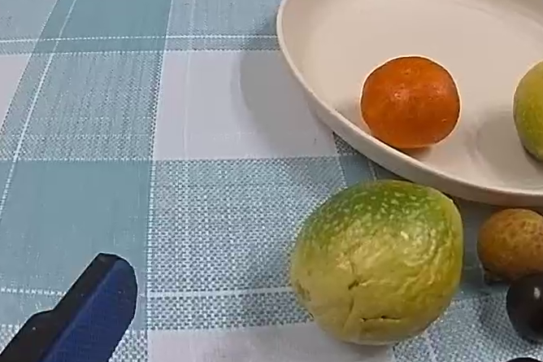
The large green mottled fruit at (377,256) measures 4.8 cm across.
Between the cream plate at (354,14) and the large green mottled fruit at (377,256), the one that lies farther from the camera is the cream plate.
